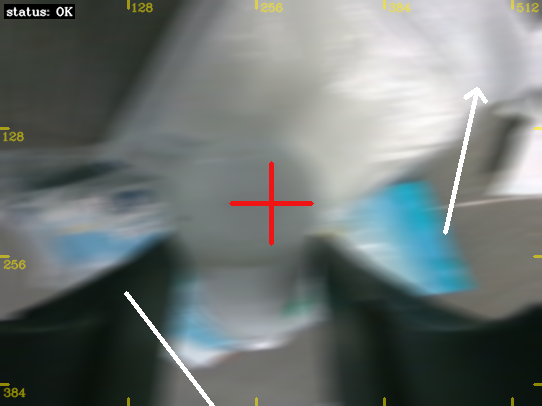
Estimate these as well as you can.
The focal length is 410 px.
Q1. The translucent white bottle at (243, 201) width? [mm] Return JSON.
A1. {"answer_mm": 44}

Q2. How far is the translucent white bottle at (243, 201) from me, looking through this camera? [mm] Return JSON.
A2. {"answer_mm": 113}

